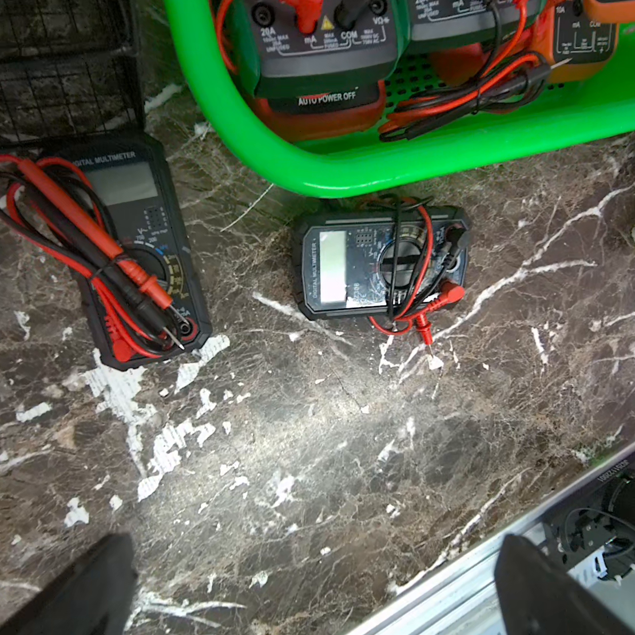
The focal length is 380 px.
Input: the move, not forward, that aims the claw at the black multimeter near [141, 251], in cm? Count right and down as positive.
Output: [-9.9, -3.0]
Input: Compute the distance along the gripper's forward axis from the finger tips to the black multimeter near [141, 251]. (Unit: cm)
Output: 15.6
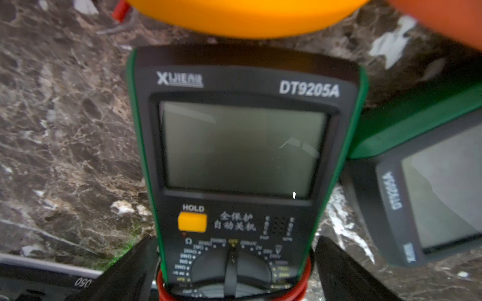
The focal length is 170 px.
Input: the move, not forward, that aims the claw at the multimeter near [235, 145], in cm? Positive means right and down.
Output: [0.0, -6.0]
